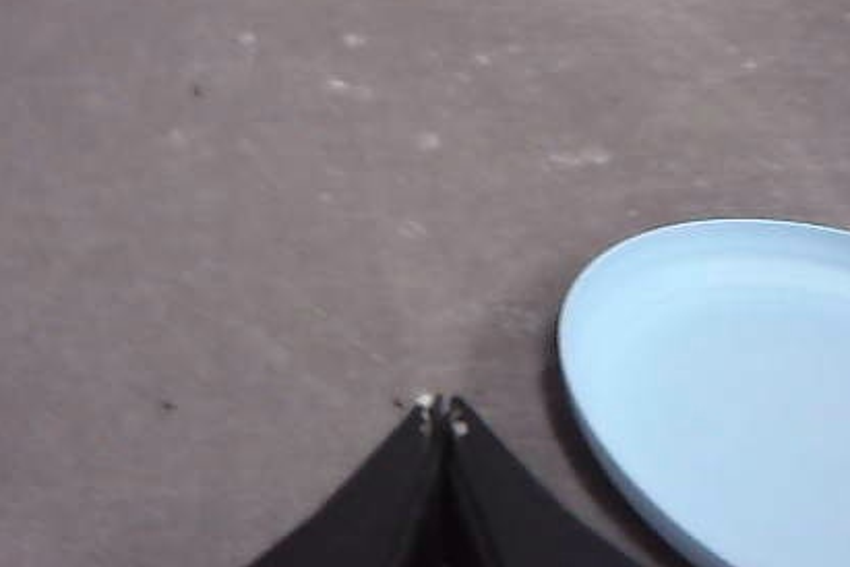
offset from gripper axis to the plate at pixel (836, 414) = 13.5 cm right; 9.9 cm down
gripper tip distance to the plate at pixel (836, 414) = 24.5 cm
